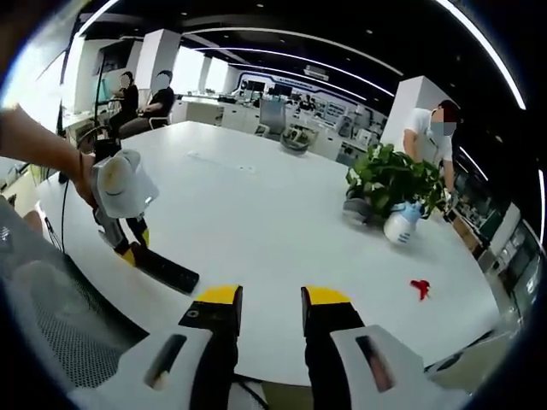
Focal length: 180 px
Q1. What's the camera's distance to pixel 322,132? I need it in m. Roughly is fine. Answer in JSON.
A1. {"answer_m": 2.5}

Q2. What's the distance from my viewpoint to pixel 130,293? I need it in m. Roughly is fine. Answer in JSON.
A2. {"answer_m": 0.2}

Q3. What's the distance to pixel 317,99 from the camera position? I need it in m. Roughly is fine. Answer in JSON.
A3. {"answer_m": 4.6}

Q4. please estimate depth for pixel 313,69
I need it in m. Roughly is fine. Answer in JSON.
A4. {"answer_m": 4.2}

